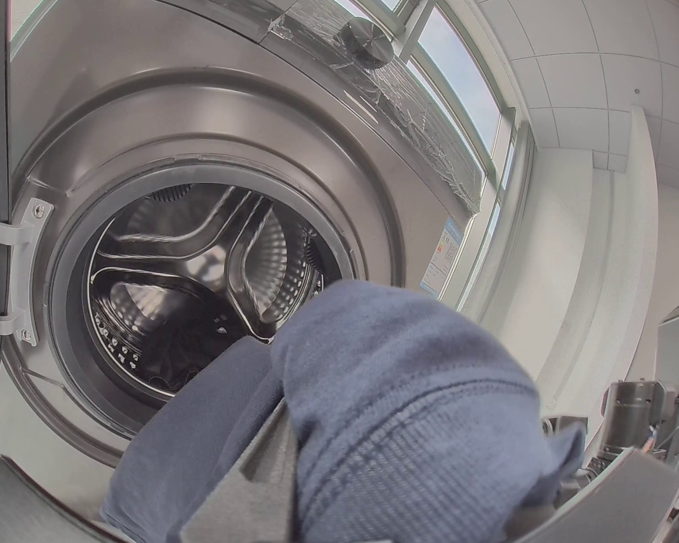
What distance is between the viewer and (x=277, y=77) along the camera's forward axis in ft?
0.49

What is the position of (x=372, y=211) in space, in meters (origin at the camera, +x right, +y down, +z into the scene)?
(0.036, -0.064, 0.242)

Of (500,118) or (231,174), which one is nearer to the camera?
(231,174)

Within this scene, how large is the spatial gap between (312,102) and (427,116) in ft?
0.51

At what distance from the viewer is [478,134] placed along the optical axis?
1551mm

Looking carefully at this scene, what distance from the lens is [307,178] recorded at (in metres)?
0.20

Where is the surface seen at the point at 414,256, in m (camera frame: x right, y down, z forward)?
(0.097, -0.019, 0.292)

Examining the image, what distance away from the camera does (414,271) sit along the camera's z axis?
30.1 centimetres

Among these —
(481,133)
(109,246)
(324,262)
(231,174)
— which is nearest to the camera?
(231,174)

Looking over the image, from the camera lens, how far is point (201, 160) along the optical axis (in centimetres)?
14.2

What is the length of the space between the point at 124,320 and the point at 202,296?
186 mm

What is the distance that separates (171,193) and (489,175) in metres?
2.45

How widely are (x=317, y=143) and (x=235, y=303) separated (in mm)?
389

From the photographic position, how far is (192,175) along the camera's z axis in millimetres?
141

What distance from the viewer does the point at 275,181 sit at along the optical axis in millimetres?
177

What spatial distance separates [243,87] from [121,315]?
0.49m

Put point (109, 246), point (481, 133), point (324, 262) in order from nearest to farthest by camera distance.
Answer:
point (324, 262) < point (109, 246) < point (481, 133)

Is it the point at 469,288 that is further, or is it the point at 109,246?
the point at 469,288

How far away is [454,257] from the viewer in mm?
353

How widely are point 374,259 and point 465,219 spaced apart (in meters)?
0.19

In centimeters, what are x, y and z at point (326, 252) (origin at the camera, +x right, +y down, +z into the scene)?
(-1.3, -2.0, 23.2)

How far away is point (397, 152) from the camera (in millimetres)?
231
